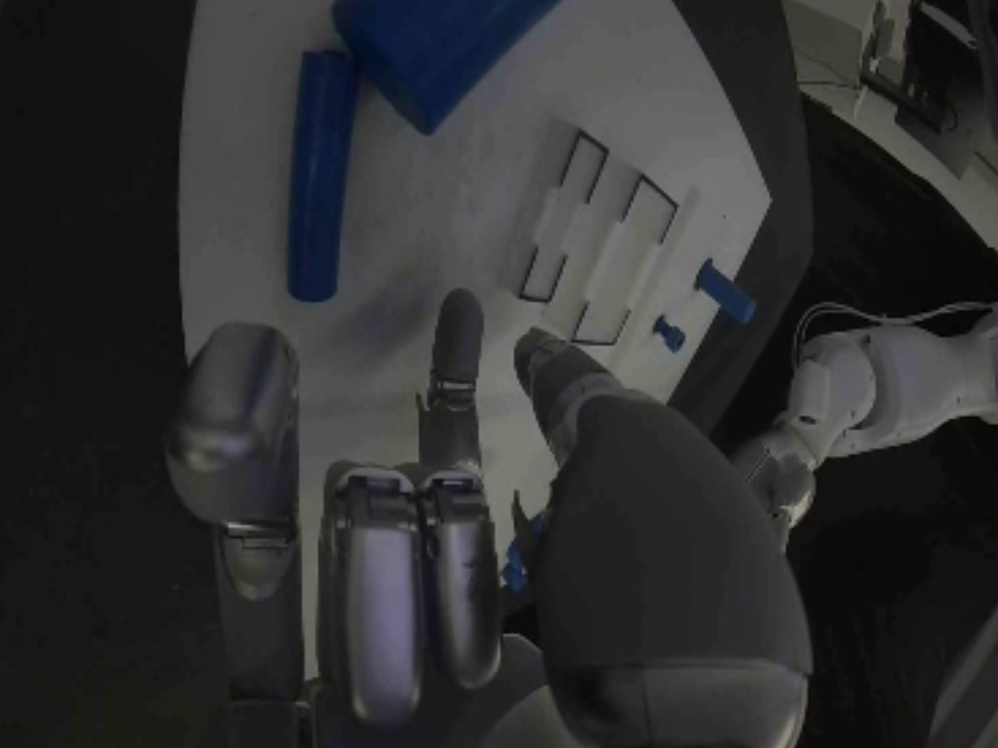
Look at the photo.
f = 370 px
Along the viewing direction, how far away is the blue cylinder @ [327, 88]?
2.5 in.

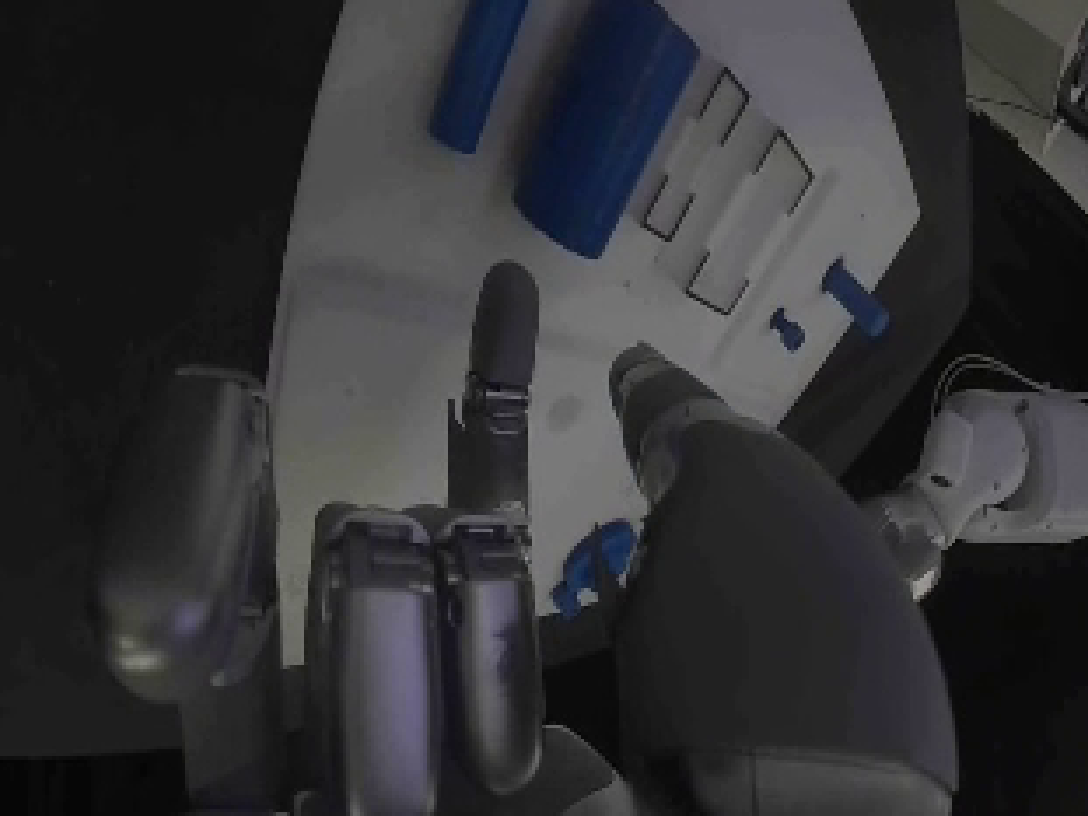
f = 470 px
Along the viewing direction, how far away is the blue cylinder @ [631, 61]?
4.2 in.

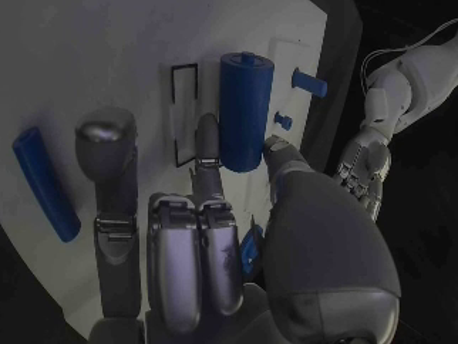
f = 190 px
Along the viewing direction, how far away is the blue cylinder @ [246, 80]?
4.3 in.

